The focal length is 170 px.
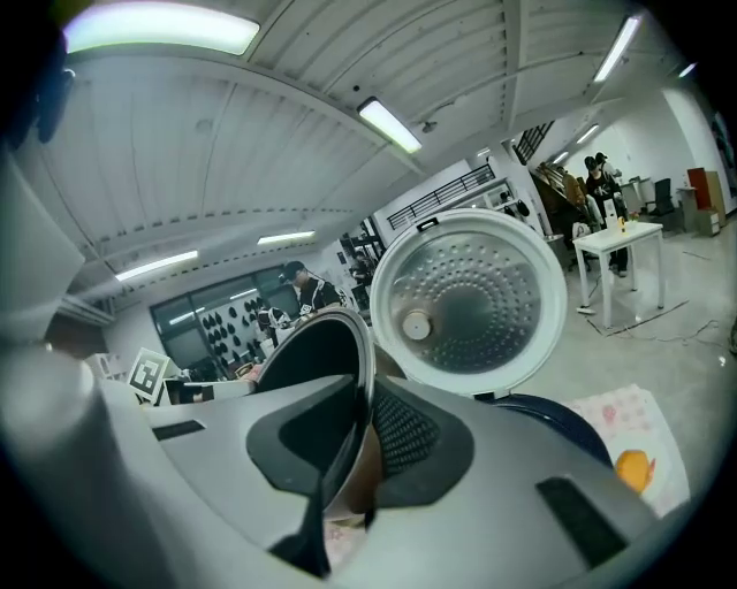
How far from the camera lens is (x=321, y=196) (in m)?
2.833

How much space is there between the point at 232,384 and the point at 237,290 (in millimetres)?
4612

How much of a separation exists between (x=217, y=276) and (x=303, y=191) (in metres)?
2.866

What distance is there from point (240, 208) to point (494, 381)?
3.088m

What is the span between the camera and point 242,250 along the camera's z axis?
10.885 ft

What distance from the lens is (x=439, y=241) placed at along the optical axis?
211 millimetres

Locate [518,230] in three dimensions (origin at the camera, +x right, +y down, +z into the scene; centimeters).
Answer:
(17.2, -6.9, 15.5)

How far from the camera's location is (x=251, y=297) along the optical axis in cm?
387.5

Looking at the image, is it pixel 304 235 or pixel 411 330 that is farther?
pixel 304 235

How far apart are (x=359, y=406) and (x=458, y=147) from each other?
3958 millimetres

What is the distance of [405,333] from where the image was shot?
10.38 inches

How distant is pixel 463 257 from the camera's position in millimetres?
204

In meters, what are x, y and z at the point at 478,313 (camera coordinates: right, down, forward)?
(0.150, 0.030, 0.210)

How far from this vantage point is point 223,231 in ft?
7.716

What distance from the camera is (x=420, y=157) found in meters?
2.611

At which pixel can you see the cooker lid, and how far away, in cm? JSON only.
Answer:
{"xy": [466, 300], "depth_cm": 21.4}

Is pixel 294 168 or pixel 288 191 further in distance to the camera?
pixel 288 191

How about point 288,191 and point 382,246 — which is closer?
point 288,191
